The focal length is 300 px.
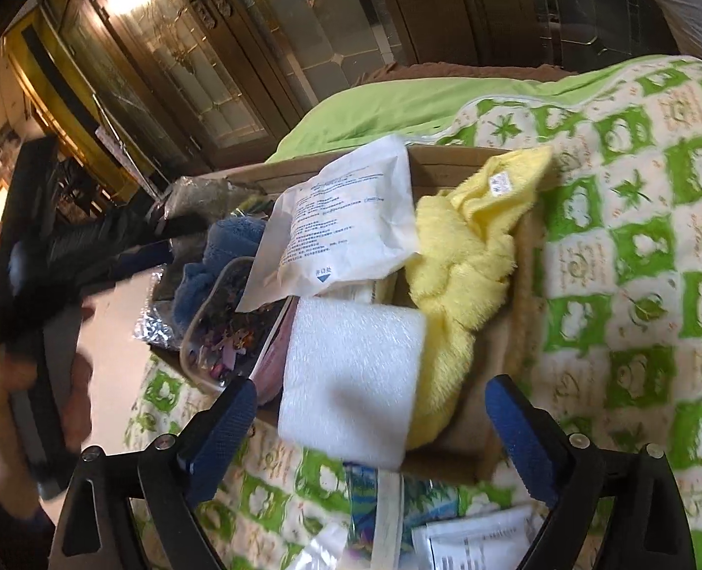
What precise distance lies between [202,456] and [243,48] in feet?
4.597

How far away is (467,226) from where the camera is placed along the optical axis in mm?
117

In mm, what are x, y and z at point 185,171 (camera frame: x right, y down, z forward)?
(-1253, -857, 1924)

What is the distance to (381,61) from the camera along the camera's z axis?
82.0cm

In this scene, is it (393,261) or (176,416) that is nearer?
(393,261)

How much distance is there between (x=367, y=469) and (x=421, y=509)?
0.035m

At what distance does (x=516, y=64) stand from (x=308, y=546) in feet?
3.422

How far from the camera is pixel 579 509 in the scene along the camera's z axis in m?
0.036

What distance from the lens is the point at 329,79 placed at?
96.2 centimetres

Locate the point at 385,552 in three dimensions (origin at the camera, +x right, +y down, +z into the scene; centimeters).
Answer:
(1.4, 13.2, 10.6)

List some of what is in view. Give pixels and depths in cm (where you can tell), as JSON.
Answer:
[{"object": "white foam block", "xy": [351, 380], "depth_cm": 11.2}, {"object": "white printed paper-like pouch", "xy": [346, 222]}, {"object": "fluffy yellow terry towel", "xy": [459, 262], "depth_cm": 11.7}, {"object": "green-and-white patterned cloth cover", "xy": [662, 251]}, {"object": "plain brown cardboard box", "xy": [444, 164]}]

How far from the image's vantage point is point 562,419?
0.109 metres

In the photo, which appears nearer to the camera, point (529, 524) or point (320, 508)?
point (529, 524)

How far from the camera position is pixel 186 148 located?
168.7 centimetres

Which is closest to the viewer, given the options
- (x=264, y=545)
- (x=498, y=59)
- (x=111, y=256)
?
(x=264, y=545)

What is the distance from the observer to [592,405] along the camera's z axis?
0.103 meters

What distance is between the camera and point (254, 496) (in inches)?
5.83

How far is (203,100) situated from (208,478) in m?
1.765
